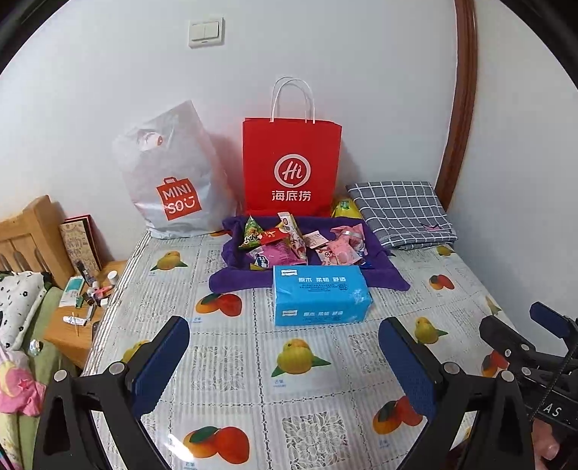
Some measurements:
### camera to the fruit-print tablecloth at (227,368) distance pls
In mm, please.
That's 283 mm.

### camera to the folded grey checked cloth at (402,213) distance pls
In mm, please.
That's 636 mm.

### camera to the blue tissue pack at (318,294) distance pls
In mm, please.
That's 344 mm.

